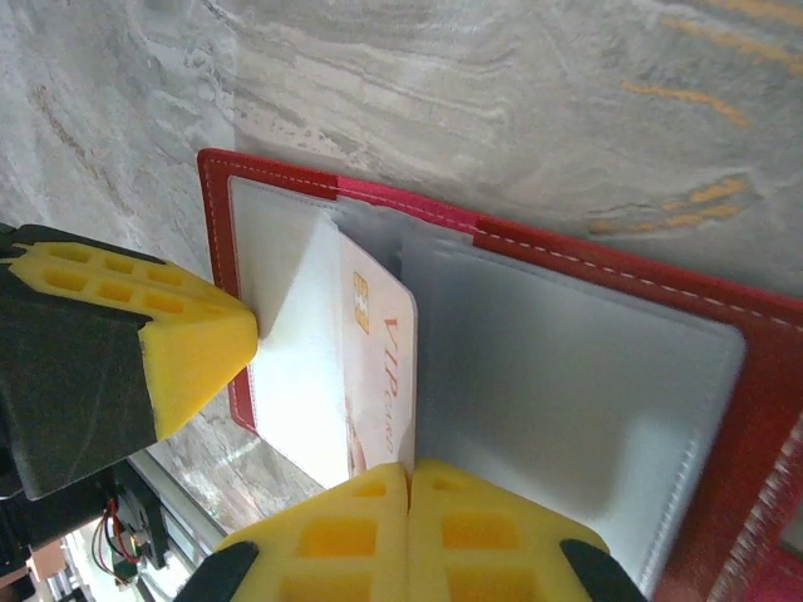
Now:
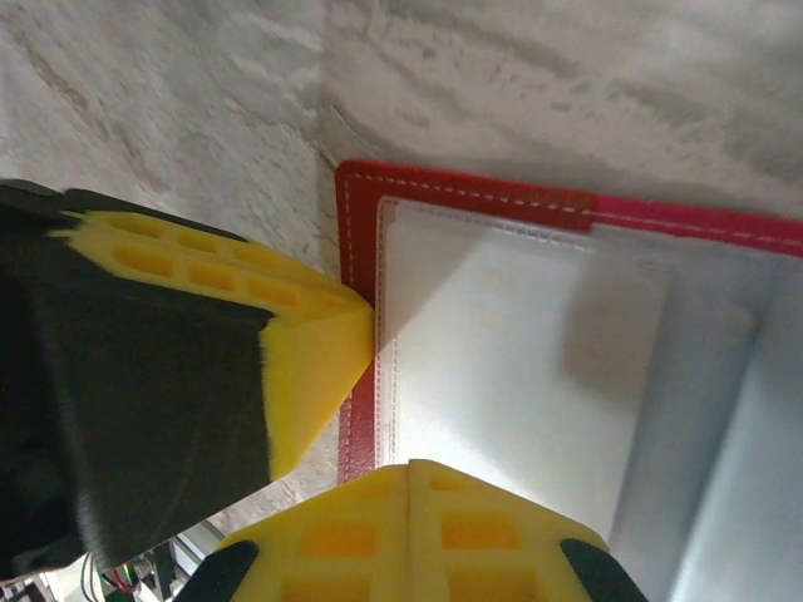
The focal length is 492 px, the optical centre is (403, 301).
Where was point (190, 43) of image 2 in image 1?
[134, 110]
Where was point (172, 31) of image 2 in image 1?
[124, 102]
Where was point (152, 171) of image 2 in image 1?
[123, 200]
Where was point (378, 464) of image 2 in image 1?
[257, 407]
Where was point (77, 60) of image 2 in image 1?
[76, 123]
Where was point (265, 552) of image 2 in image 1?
on the gripper
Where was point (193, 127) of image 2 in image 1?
[141, 167]
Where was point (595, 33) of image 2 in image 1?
[307, 101]
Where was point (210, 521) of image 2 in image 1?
[184, 487]
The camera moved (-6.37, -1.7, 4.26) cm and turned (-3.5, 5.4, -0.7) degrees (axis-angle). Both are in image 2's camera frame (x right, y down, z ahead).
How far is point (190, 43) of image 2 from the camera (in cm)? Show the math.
Match in image 1: (134, 110)
Lens distortion: small
Corrected for the turn = (134, 110) rotated by (3.5, -5.4, 0.7) degrees = (64, 58)
Disparity in x = 64 − 190 = -126 px
Pixels from centre = 64 − 403 = -339 px
Depth = (focal length × move right − pixels from centre × move ahead) / disparity = (492 × (-6.37) − (-339) × 4.26) / (-126) = (-3134.04 − (-1444.14)) / (-126) = -1689.9 / (-126) = 13.4 cm
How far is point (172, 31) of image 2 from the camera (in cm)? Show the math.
Match in image 1: (124, 102)
Lens distortion: small
Corrected for the turn = (124, 102) rotated by (3.5, -5.4, 0.7) degrees = (53, 48)
Disparity in x = 53 − 172 = -119 px
Pixels from centre = 53 − 403 = -350 px
Depth = (focal length × move right − pixels from centre × move ahead) / disparity = (492 × (-6.37) − (-350) × 4.26) / (-119) = (-3134.04 − (-1491)) / (-119) = -1643.04 / (-119) = 13.8 cm
